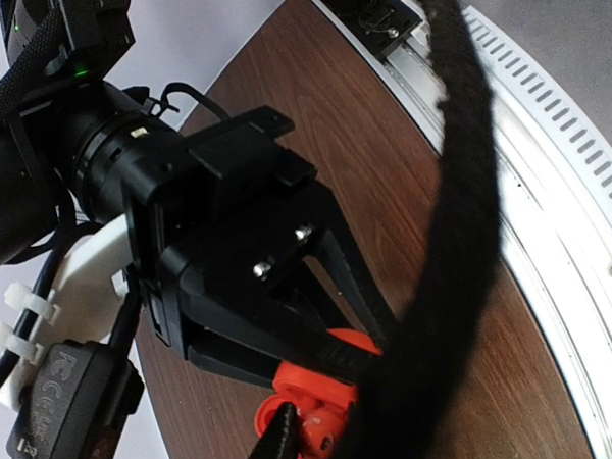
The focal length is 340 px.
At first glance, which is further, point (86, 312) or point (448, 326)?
point (448, 326)

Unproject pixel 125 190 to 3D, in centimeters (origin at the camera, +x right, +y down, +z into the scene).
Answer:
(-4.9, -1.1, 8.4)

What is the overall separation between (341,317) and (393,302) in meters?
0.182

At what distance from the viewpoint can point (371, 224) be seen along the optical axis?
13.01 inches

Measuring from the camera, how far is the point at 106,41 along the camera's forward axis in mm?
114

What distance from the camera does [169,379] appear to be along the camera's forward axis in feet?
1.831

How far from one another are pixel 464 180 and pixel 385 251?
0.100 meters

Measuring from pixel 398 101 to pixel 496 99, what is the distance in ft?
0.332

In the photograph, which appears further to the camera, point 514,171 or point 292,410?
point 514,171

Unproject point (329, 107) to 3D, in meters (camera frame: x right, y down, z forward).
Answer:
(0.027, -0.141, 0.381)

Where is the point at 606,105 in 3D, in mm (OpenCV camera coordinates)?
(242, -103, 192)

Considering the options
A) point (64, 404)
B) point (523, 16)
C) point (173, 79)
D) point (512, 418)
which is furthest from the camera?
point (173, 79)

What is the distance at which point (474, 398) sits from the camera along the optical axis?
9.56 inches

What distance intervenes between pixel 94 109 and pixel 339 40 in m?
0.345

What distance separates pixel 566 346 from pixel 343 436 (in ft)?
0.718

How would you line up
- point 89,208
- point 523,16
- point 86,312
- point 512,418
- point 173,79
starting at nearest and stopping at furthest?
point 86,312
point 89,208
point 512,418
point 523,16
point 173,79

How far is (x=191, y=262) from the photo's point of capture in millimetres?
90

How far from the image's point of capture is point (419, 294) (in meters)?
0.290

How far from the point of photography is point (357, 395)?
0.328ft

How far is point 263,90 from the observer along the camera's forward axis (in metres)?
0.467

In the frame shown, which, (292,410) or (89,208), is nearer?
(292,410)

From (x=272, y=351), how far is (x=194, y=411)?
1.693 ft

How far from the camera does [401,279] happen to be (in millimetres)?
304
